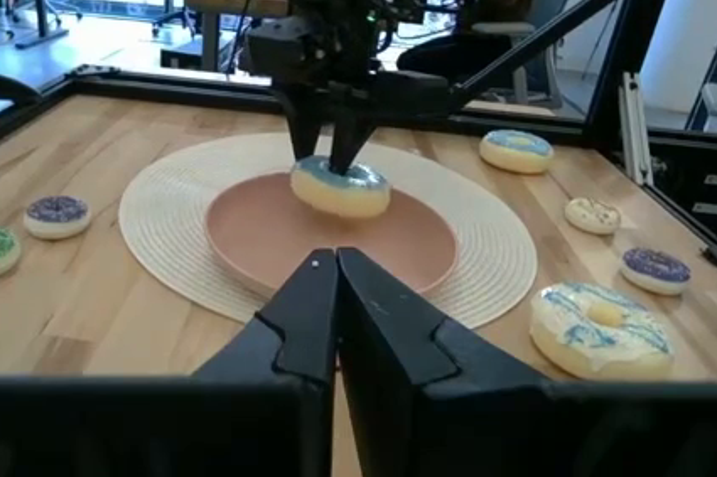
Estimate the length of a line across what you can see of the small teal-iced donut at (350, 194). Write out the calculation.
Actual size ≈ 8.0 cm
Edge pixels: (291, 177), (388, 198)
Size in pixels = √((388 - 291)² + (198 - 177)²) = 99 px
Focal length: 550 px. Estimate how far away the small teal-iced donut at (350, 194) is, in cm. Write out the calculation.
Distance = focal length × actual size / size in pixels = 550 × 8.0 / 99 = 44.4 cm
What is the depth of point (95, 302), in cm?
36.0
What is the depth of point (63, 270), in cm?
38.7
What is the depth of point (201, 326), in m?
0.35
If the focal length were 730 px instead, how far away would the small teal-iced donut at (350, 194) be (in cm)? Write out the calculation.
Distance = focal length × actual size / size in pixels = 730 × 8.0 / 99 = 59.0 cm
